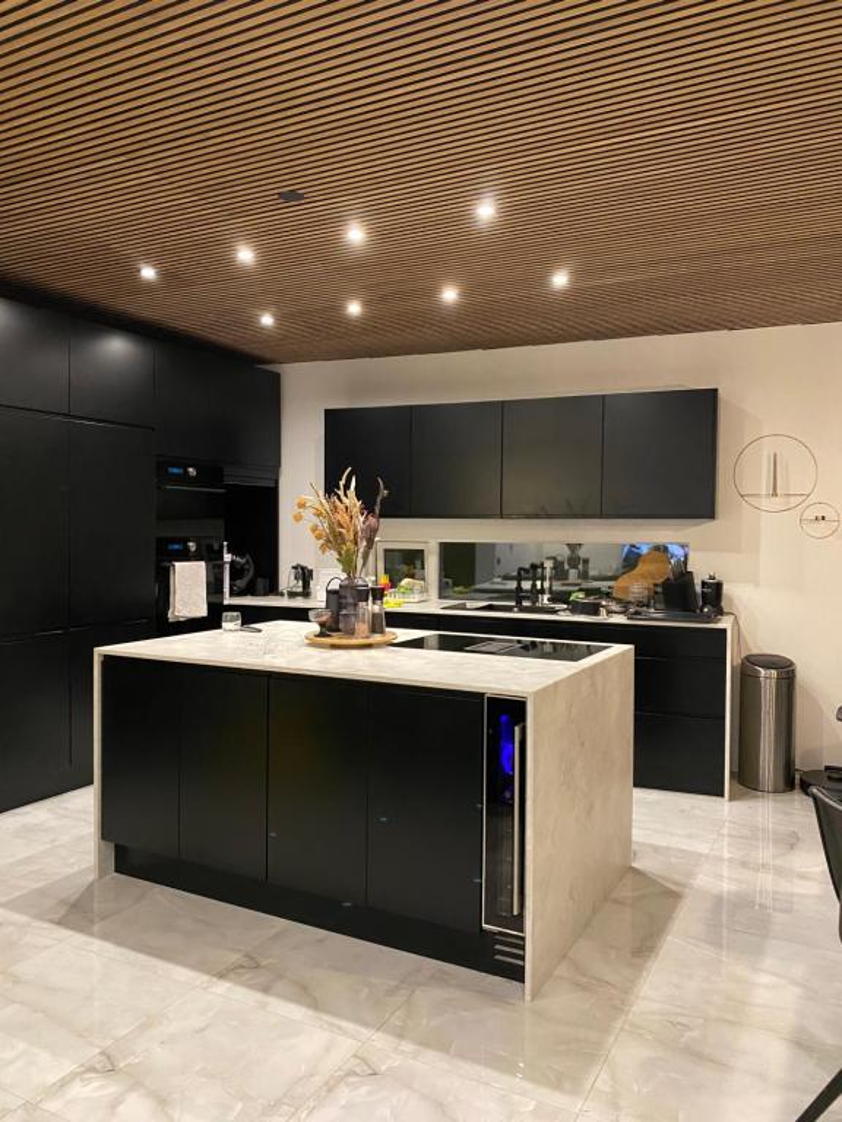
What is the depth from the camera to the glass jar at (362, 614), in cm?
360.9
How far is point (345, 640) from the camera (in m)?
3.551
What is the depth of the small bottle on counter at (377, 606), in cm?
368.0
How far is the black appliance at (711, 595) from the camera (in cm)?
534.4
